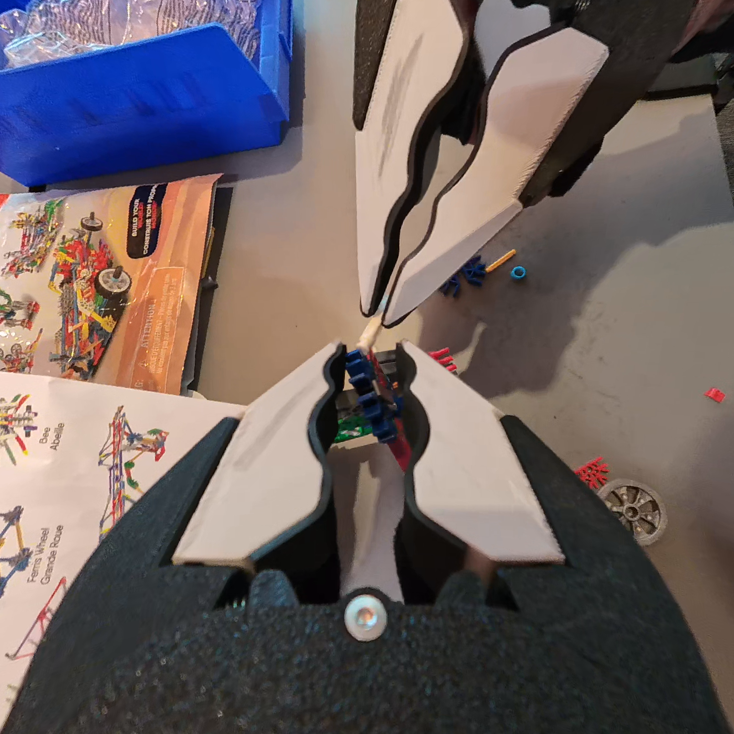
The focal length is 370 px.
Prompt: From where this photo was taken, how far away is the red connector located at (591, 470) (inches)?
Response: Around 9.0 inches.

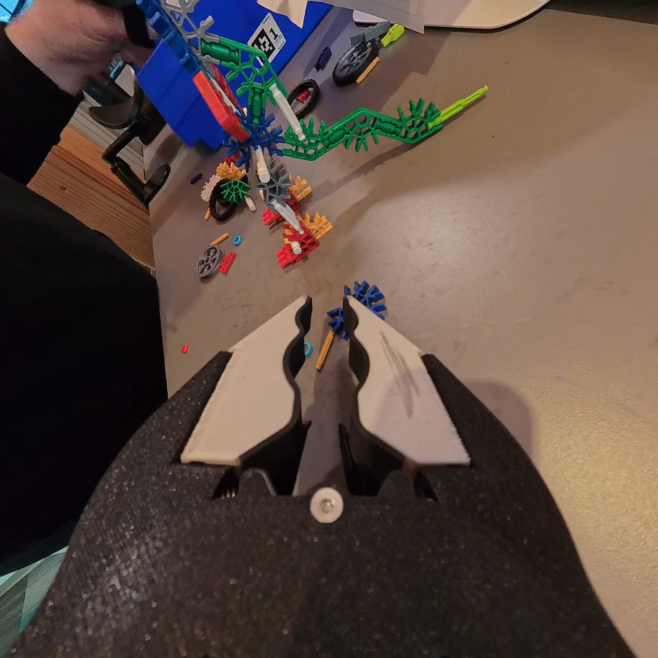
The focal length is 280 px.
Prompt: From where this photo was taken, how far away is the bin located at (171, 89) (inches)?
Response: Around 12.2 inches.

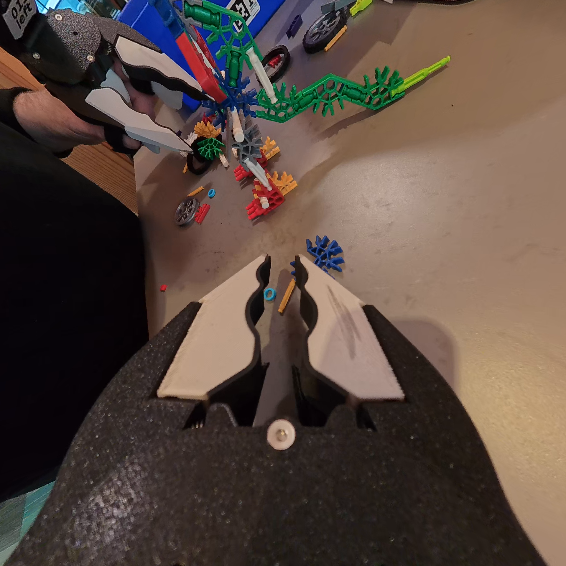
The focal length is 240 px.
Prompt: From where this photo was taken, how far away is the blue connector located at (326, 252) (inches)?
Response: Around 6.2 inches.

